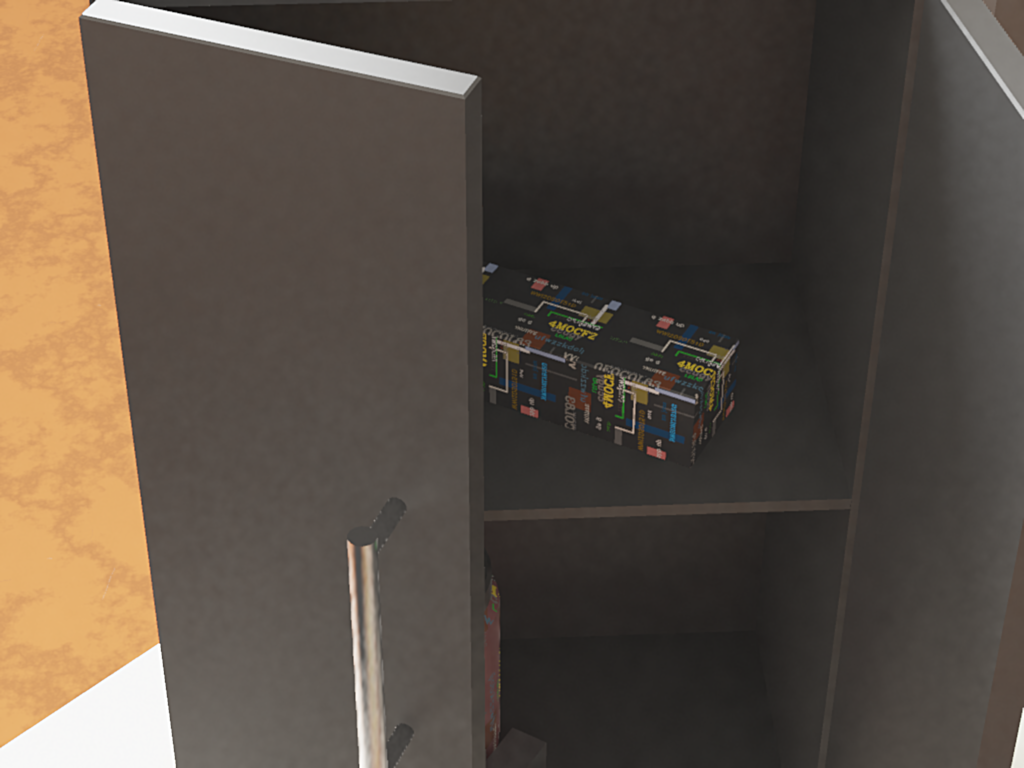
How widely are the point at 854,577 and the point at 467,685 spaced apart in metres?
0.176

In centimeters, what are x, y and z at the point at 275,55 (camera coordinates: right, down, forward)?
(-7.7, -10.7, 74.6)

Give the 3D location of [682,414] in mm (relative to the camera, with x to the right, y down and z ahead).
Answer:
(70, 12, 937)

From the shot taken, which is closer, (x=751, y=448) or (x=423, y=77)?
(x=423, y=77)

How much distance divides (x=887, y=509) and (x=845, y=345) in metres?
0.077

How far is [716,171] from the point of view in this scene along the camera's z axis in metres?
1.036

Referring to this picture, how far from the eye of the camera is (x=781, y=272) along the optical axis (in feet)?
3.487

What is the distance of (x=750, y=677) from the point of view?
1191 mm

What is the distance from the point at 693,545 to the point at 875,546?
0.857 ft

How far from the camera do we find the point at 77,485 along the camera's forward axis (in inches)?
90.26

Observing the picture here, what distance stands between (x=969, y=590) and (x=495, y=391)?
24.5cm

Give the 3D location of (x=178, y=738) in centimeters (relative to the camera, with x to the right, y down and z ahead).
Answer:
(-14.3, 15.2, 98.3)

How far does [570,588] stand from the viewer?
119.2 centimetres

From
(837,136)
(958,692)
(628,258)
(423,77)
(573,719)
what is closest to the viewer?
(423,77)

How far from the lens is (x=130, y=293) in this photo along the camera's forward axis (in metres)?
0.834

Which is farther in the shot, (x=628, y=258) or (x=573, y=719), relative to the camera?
(x=573, y=719)

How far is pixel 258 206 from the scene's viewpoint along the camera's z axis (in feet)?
2.579

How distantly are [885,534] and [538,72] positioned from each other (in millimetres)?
255

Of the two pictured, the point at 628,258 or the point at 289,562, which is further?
the point at 628,258

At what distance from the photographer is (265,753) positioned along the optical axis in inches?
38.03

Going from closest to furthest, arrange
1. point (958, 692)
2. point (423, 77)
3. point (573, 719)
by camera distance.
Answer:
1. point (423, 77)
2. point (958, 692)
3. point (573, 719)

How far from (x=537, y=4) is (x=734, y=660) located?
0.393 m

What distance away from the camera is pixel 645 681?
3.899 ft
